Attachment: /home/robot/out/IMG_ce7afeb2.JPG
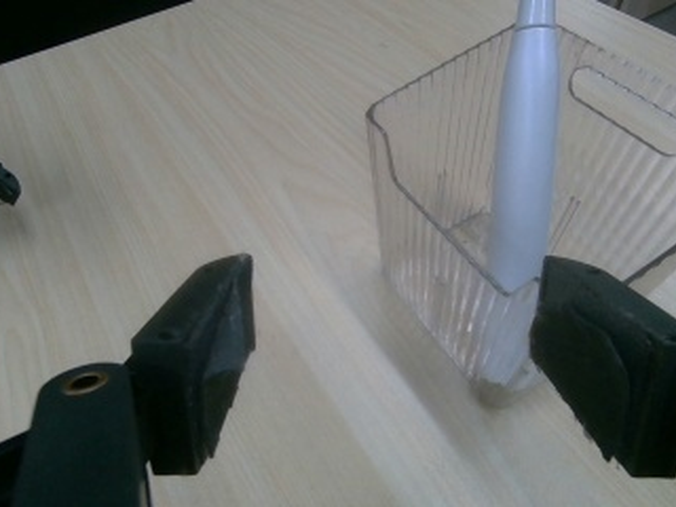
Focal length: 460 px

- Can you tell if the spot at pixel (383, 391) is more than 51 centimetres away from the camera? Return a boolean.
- False
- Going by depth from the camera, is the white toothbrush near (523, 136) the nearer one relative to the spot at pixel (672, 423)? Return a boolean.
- False
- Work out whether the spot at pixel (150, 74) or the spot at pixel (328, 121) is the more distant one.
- The spot at pixel (150, 74) is further.
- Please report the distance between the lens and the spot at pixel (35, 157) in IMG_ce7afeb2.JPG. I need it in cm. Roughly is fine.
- Approximately 34 centimetres.
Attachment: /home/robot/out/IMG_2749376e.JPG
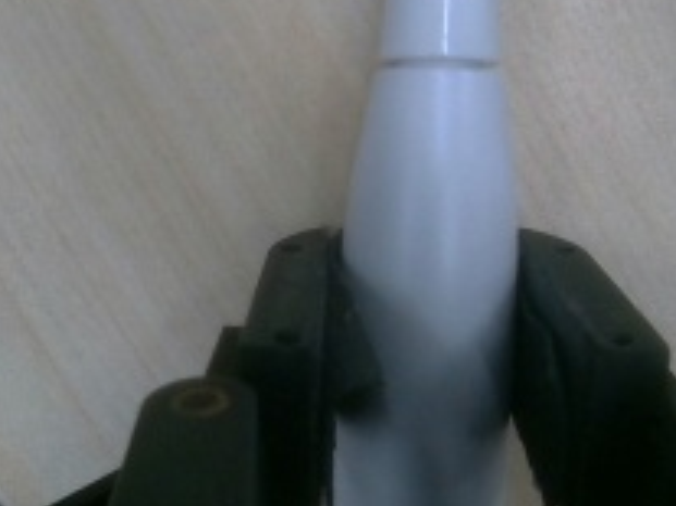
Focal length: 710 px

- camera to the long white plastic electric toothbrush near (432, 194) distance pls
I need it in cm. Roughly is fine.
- The depth is 8 centimetres.
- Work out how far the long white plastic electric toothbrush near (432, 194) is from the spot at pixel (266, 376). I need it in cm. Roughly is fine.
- I'd say 3 centimetres.
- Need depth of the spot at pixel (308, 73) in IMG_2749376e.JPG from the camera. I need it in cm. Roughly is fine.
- It's 11 centimetres away.
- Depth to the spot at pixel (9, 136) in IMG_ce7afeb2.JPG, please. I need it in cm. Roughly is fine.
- The depth is 36 centimetres.
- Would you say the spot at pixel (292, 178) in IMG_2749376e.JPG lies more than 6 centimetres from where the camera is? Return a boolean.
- True
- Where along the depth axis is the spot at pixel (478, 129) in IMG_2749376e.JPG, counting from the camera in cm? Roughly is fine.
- 8 centimetres from the camera.
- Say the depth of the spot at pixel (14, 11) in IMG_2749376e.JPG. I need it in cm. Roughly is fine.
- 11 centimetres, roughly.
